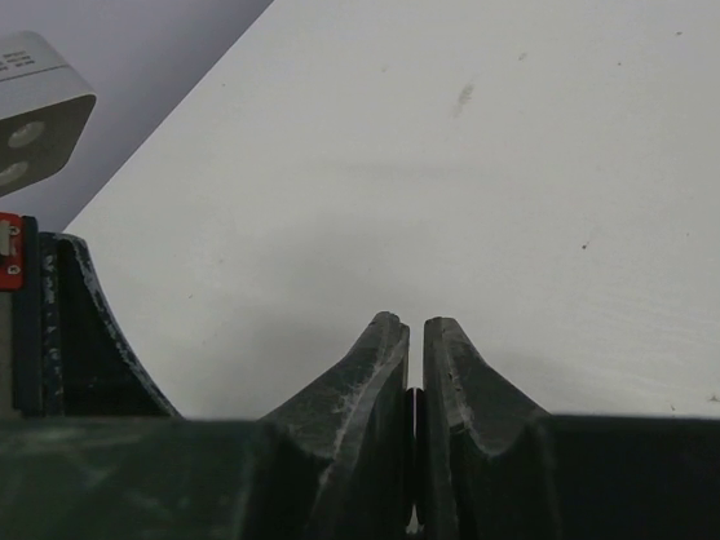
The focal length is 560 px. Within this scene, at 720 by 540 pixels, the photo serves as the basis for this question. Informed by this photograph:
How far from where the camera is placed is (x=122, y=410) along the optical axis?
14.5 centimetres

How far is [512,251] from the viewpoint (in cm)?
21.0

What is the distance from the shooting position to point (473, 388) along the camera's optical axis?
0.307 ft

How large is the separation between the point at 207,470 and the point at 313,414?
2.04 inches

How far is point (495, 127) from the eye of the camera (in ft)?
0.853

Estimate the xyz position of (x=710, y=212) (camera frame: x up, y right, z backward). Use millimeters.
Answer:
(20, 120, -178)

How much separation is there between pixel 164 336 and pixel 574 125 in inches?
8.48

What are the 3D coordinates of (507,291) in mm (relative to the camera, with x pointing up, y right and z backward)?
(-8, 54, -200)

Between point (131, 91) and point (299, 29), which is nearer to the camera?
point (299, 29)

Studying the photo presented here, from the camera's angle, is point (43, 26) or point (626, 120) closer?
point (626, 120)

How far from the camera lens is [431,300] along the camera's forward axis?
8.47 inches

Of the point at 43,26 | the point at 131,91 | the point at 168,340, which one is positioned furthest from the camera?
the point at 131,91

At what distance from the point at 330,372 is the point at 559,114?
191mm

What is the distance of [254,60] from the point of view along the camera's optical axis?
45.2 cm

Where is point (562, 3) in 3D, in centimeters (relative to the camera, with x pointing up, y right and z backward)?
(14.9, 11.4, -29.8)

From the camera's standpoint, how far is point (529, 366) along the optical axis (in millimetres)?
178

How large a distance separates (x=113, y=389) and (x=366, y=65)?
27.6cm

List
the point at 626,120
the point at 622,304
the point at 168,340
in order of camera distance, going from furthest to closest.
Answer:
the point at 168,340
the point at 626,120
the point at 622,304

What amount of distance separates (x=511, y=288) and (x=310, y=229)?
0.115 meters

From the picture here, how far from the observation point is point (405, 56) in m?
0.343

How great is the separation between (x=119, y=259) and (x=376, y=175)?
6.74 inches

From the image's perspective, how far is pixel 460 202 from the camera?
0.787ft

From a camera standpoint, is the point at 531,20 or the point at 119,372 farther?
the point at 531,20
